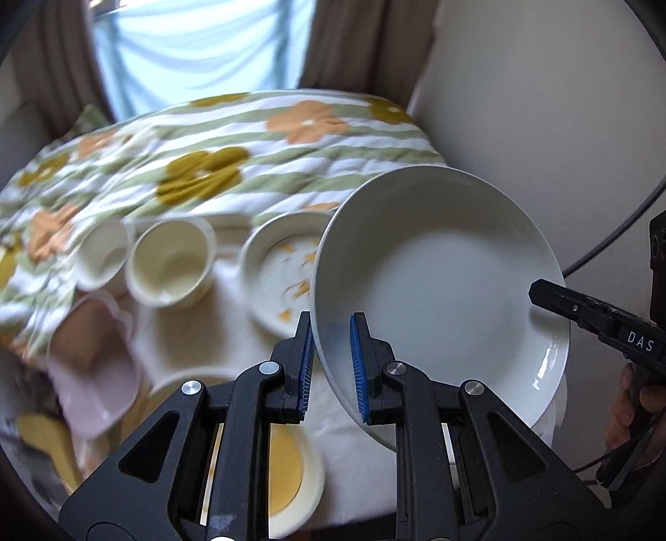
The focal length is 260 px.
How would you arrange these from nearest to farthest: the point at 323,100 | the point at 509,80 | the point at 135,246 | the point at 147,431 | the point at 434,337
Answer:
the point at 147,431 → the point at 434,337 → the point at 135,246 → the point at 509,80 → the point at 323,100

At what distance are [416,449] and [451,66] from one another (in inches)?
46.93

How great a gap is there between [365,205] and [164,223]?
10.11 inches

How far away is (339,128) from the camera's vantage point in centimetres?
81.7

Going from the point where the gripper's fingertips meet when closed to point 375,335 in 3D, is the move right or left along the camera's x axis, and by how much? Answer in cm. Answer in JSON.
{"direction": "right", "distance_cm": 2.2}

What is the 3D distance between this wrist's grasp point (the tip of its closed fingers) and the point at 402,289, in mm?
43

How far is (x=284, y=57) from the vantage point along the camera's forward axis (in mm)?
1001

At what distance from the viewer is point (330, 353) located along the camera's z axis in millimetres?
113

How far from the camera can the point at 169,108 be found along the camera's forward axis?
76.4cm

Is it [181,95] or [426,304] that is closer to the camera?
[426,304]

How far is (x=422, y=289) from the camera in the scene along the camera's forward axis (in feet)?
0.468

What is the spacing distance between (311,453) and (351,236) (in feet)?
0.658

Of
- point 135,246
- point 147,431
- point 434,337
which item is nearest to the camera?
point 147,431

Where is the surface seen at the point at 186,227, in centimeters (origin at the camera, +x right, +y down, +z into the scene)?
(-18.0, -3.4, 27.5)

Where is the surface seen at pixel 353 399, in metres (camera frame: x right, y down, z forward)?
(0.009, 0.064, 0.102)

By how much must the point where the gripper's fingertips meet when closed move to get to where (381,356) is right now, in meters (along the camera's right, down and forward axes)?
(0.017, 0.000, -0.048)

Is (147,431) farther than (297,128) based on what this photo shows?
No

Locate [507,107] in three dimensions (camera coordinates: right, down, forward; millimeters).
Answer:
(566, -485, 584)

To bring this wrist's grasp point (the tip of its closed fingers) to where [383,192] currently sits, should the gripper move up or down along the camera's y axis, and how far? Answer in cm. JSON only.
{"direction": "up", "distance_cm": 7.1}

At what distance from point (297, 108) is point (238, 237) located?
735 mm

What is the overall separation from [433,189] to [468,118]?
902mm

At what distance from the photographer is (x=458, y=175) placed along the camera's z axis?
154 millimetres

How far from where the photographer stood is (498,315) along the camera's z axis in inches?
5.92

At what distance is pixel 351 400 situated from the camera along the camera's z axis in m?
0.101

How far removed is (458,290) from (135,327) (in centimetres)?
35.0

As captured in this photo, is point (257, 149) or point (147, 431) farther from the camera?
point (257, 149)

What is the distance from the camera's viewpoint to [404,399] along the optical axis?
0.061 meters
